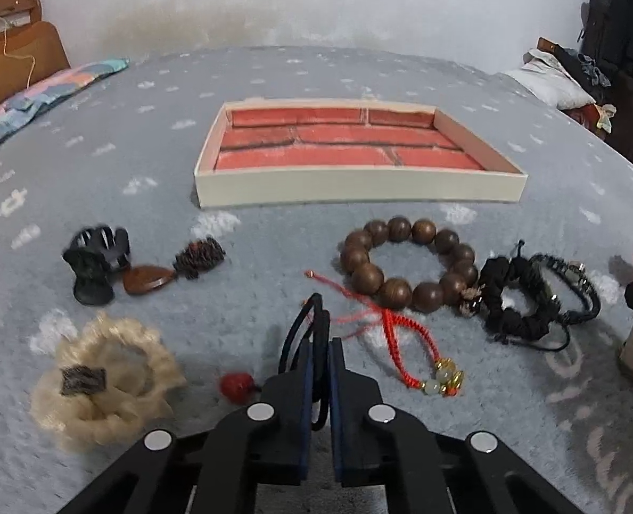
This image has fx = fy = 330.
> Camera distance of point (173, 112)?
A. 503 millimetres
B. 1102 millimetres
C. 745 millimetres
A
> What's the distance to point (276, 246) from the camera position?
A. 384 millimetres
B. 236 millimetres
B
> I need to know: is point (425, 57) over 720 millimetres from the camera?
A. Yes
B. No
A
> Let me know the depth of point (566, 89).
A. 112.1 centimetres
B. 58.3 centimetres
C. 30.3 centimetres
A
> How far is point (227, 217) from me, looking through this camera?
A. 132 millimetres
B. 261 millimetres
B
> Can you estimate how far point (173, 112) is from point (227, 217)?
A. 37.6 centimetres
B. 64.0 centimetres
A
